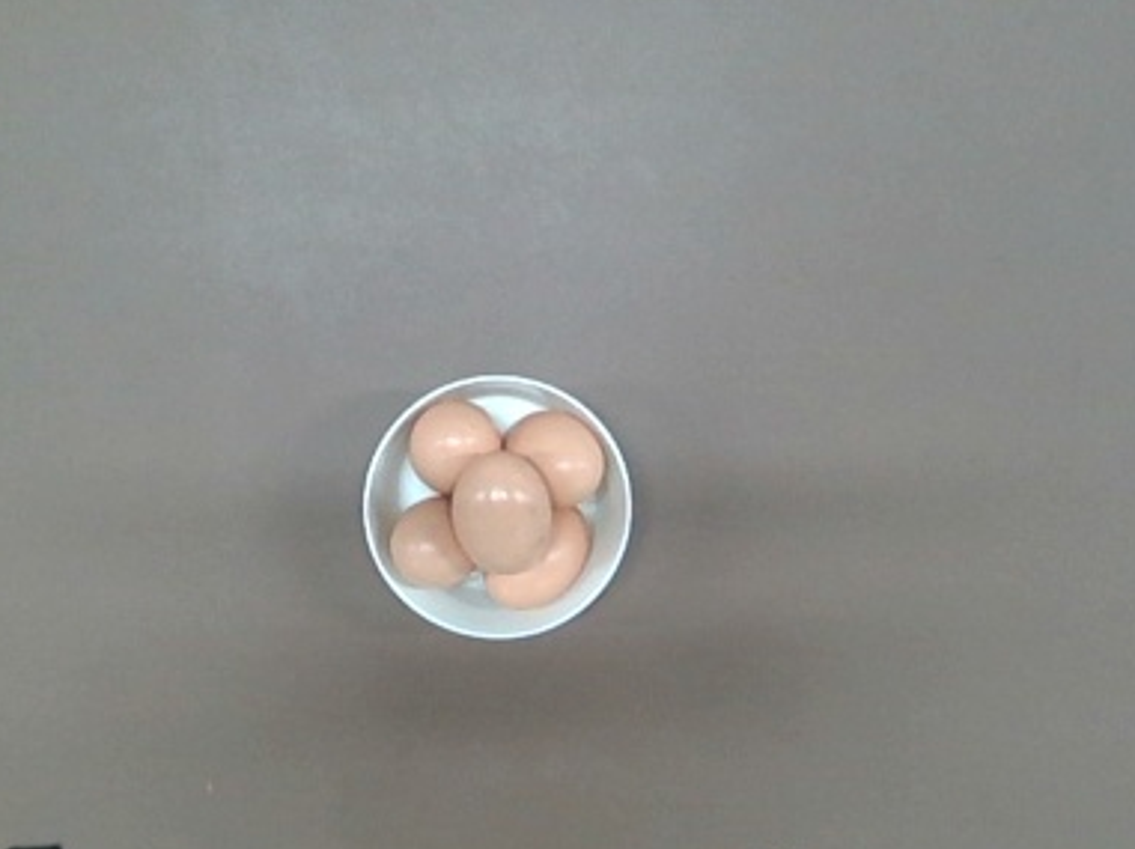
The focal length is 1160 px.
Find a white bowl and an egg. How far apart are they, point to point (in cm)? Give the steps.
White bowl: pixel (507, 397), depth ≈ 53.9 cm
Egg: pixel (501, 501), depth ≈ 49.5 cm
Gap across the image ≈ 4.7 cm
Depth gap = 53.9 − 49.5 = 4.4 cm
Total distance = √(gap across the image² + depth gap²) = √(4.7² + 4.4²) = 6.4 cm
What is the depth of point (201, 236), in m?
0.54
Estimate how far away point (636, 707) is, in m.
0.57
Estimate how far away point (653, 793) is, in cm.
58.1
